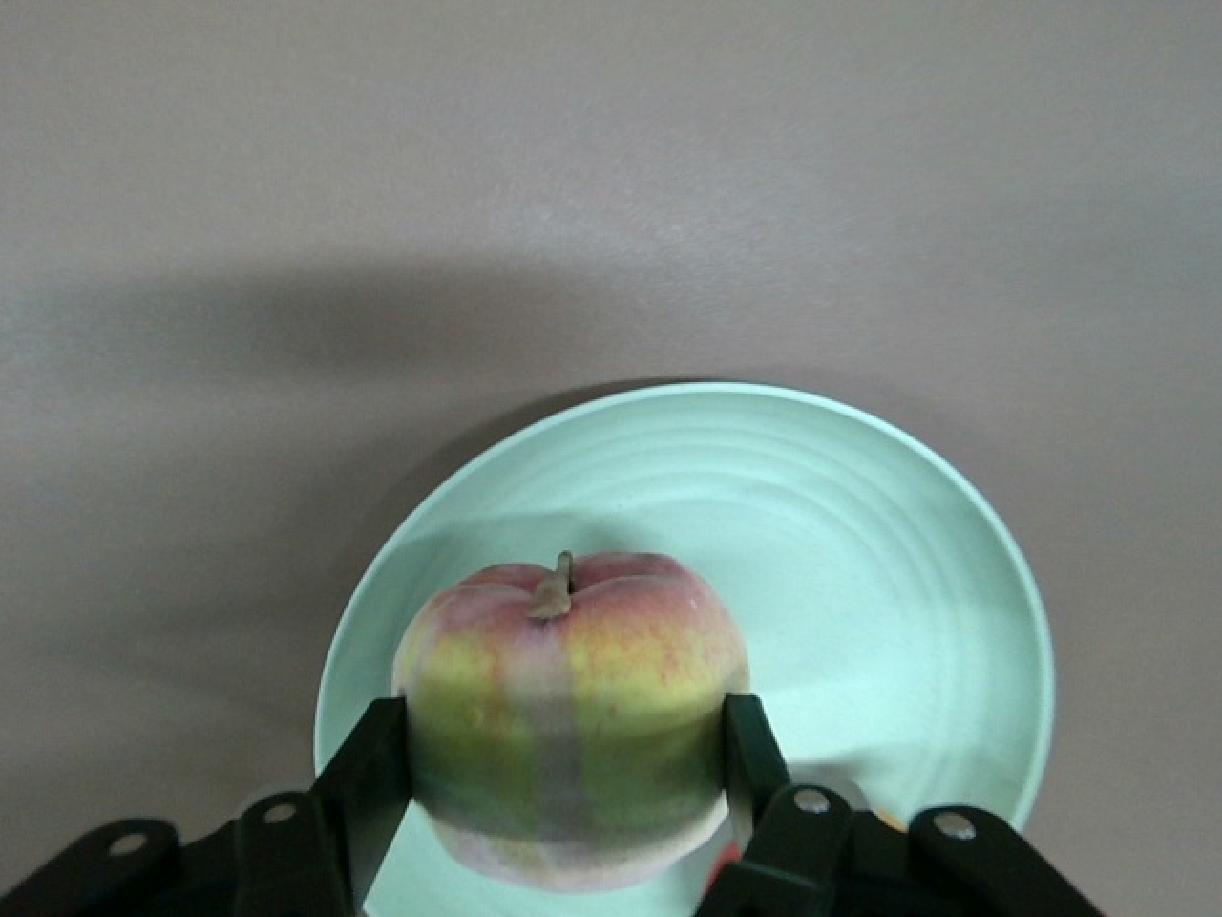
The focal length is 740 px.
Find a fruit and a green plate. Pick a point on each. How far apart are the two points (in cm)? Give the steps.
Fruit: at (566, 688), depth ≈ 13.8 cm
Green plate: at (875, 587), depth ≈ 24.0 cm
Gap in the image plane ≈ 9.4 cm
Depth gap = 24.0 − 13.8 = 10.2 cm
Total distance = √(gap in the image plane² + depth gap²) = √(9.4² + 10.2²) = 13.9 cm
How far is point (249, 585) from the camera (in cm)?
22.3
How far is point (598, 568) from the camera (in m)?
0.176
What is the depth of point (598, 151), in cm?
20.7
